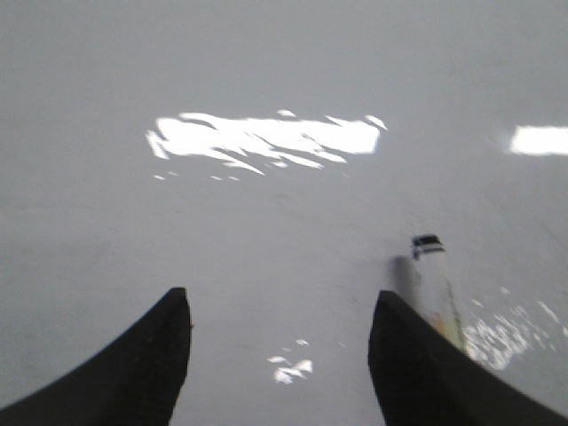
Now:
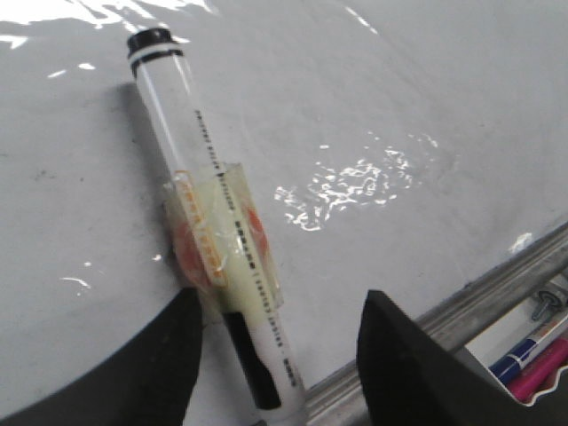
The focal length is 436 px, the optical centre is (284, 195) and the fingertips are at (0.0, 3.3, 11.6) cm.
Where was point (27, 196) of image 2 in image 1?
[344, 309]
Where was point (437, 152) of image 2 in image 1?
out of view
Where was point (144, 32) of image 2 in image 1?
[426, 237]
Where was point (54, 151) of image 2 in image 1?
[360, 288]
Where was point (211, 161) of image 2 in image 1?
[452, 310]
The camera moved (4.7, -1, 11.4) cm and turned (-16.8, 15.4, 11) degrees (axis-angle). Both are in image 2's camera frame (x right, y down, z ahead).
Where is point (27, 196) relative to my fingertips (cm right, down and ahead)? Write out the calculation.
In image 1: (344, 309)
Lens distortion: small
With the camera's turn undone = (344, 309) rotated by (16.8, -15.4, -11) degrees = (234, 177)
Disparity in x = 234 − 27 = 207 px
Pixels from centre = 234 − 284 = -50 px
Depth = (focal length × move right − pixels from centre × move ahead) / disparity = (436 × 4.7 − (-50) × 11.4) / 207 = (2049.2 − (-570)) / 207 = 2619.2 / 207 = 12.7 cm
Right of the camera = (x − centre x) × depth / focal length = (27 − 284) × 12.7 / 436 = -7.5 cm
Down from the camera = (y − centre y) × depth / focal length = (196 − 195) × 12.7 / 436 = 0.0 cm
From the fingertips = (right, down, depth) − fingertips = (-7.5, 0.0, 12.7) − (0.0, 3.3, 11.6) = (-7.5, -3.3, 1.1) cm
Would the fingertips close on that exact spot? no
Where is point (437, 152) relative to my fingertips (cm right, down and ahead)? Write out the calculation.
In image 1: out of view, so can't triangulate
Depth ≈ 21.3 cm
Right of the camera = (x − centre x) × depth / focal length = (437 − 284) × 21.3 / 436 = 7.5 cm
Down from the camera = (y − centre y) × depth / focal length = (152 − 195) × 21.3 / 436 = -2.1 cm
From the fingertips = (right, down, depth) − fingertips = (7.5, -2.1, 21.3) − (0.0, 3.3, 11.6) = (7.5, -5.4, 9.7) cm
Would the fingertips close on that exact spot? no
